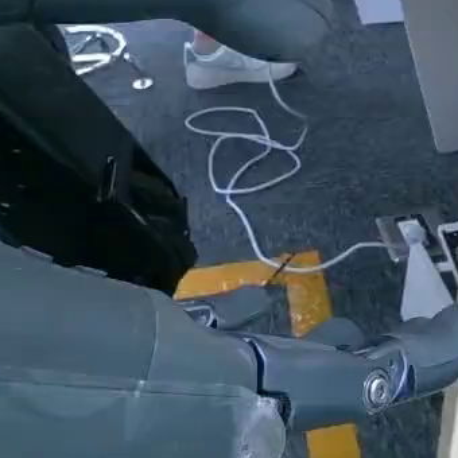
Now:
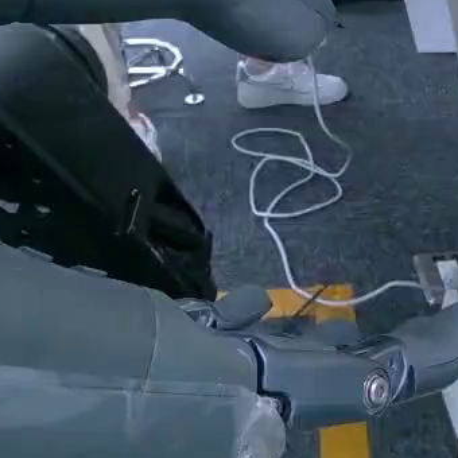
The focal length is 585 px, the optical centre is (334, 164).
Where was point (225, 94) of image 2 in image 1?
[174, 77]
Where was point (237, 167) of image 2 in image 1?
[194, 148]
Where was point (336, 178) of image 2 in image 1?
[293, 151]
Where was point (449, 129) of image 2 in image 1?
[399, 97]
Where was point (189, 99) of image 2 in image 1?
[137, 84]
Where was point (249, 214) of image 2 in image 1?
[211, 192]
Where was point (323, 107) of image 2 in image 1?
[277, 82]
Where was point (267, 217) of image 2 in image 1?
[228, 194]
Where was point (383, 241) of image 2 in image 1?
[345, 208]
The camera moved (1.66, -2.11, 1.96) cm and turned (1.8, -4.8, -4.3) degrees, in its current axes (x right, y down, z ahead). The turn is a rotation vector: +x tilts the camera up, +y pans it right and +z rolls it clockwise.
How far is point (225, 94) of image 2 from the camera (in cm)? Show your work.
Match in image 1: (174, 77)
Lens distortion: small
With the camera's turn undone = (174, 77) rotated by (-1.8, 4.8, 4.3) degrees = (232, 87)
Disparity in x = 232 - 225 = 7 px, too small to triangulate
Depth: about 159.1 cm
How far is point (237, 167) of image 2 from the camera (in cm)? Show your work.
Match in image 1: (194, 148)
Lens distortion: small
With the camera's turn undone = (194, 148) rotated by (-1.8, 4.8, 4.3) degrees = (246, 158)
Disparity in x = 246 - 237 = 9 px, too small to triangulate
Depth: about 132.0 cm
